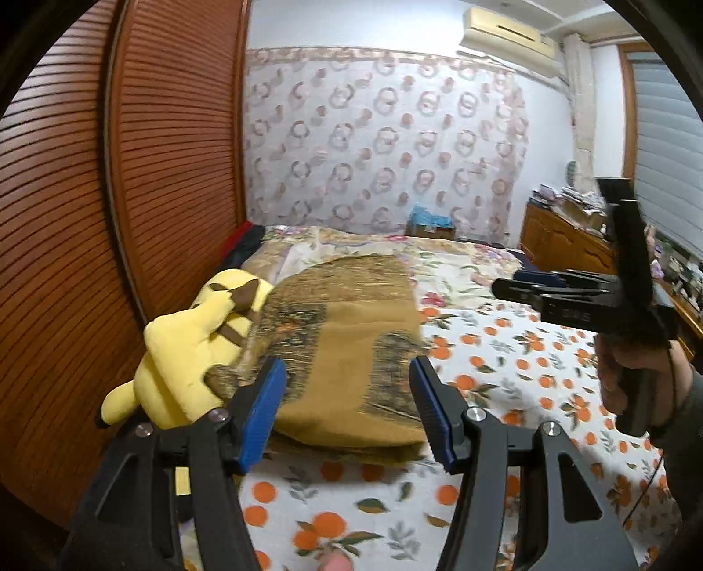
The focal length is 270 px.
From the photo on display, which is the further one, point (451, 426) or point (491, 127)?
point (491, 127)

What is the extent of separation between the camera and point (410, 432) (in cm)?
17.3

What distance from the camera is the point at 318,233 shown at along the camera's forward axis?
1.34 meters

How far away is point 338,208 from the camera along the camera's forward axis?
2.02m

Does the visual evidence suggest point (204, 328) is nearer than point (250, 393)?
No

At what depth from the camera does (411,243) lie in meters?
1.35

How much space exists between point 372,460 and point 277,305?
20.6 cm

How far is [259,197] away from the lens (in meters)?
1.99

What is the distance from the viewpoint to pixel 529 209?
1.86m

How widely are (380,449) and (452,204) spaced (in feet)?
6.87

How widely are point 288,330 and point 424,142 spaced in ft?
6.45

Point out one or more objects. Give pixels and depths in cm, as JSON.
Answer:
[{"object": "cluttered wooden dresser", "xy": [563, 246], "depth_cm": 144.4}, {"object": "brown louvred wardrobe", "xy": [132, 176], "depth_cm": 44.0}, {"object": "folded mustard-brown patterned cloth", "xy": [347, 334], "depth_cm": 25.5}, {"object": "yellow plush toy", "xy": [193, 352], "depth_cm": 34.7}]

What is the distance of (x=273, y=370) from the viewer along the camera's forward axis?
0.10 meters

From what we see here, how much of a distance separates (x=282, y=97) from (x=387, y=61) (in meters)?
0.82

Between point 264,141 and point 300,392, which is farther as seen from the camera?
point 264,141

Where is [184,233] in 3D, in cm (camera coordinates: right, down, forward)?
(-51.1, -18.2, 71.3)

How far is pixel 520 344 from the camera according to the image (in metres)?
0.32

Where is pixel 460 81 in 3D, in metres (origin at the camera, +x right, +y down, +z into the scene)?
(0.837, -1.579, 1.437)
